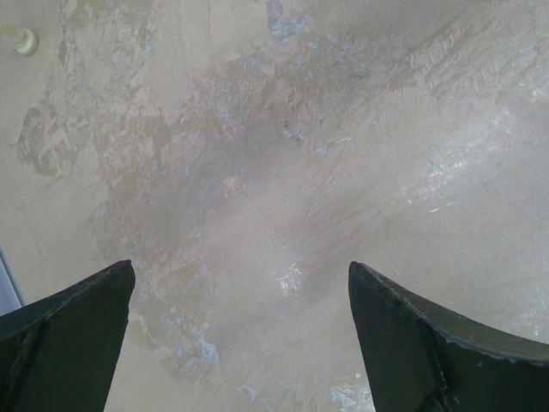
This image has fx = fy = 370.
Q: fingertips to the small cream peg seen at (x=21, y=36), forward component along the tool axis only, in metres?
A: 0.273 m
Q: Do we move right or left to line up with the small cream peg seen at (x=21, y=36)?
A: Left
